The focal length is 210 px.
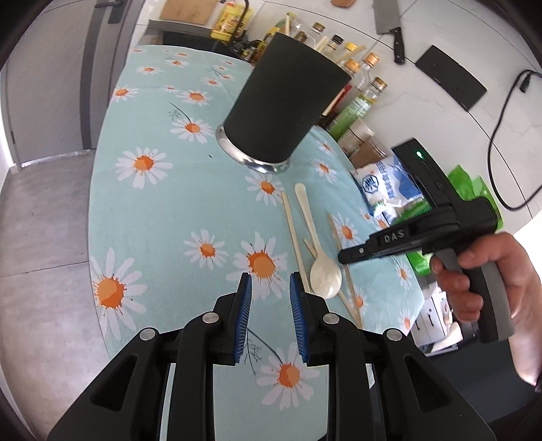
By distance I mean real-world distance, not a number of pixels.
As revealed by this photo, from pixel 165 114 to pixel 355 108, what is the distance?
407 mm

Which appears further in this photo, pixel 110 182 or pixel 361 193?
pixel 361 193

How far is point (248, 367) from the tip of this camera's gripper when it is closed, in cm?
7.7

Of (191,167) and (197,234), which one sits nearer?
(197,234)

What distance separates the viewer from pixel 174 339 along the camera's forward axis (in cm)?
7.1

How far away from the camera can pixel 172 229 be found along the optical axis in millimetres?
166

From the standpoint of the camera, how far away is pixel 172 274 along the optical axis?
0.484ft

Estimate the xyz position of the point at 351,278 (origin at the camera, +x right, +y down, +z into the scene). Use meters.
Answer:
(0.100, 0.065, 0.247)

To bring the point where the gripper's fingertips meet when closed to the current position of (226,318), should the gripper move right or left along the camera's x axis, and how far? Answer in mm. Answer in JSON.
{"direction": "left", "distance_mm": 19}

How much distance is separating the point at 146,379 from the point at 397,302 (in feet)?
1.116

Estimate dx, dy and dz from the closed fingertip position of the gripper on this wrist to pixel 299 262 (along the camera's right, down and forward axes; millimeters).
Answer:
(29, 3, 87)

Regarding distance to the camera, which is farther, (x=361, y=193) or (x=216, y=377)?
(x=361, y=193)

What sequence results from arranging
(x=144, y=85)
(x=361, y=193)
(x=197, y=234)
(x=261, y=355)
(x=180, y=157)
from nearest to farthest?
(x=261, y=355)
(x=197, y=234)
(x=180, y=157)
(x=144, y=85)
(x=361, y=193)

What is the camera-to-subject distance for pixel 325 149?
413mm

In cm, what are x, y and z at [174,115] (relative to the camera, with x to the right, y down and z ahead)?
(-13.9, -15.9, 24.5)

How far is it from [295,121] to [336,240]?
159 millimetres

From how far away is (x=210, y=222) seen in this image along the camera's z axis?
7.48 inches

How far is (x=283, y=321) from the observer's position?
17.3 cm

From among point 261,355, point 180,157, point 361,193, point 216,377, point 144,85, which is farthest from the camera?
point 361,193

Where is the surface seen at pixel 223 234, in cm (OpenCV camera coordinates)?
(-4.5, 0.7, 19.1)

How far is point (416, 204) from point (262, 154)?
0.331m

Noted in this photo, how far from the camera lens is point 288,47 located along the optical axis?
0.500ft

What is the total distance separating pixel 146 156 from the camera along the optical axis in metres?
0.188

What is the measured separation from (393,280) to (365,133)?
311 millimetres

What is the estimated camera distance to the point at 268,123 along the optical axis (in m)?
0.220

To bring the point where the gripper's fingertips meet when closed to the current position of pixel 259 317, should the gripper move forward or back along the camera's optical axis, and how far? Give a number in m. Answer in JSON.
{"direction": "forward", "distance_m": 0.035}

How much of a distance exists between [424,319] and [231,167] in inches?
80.31
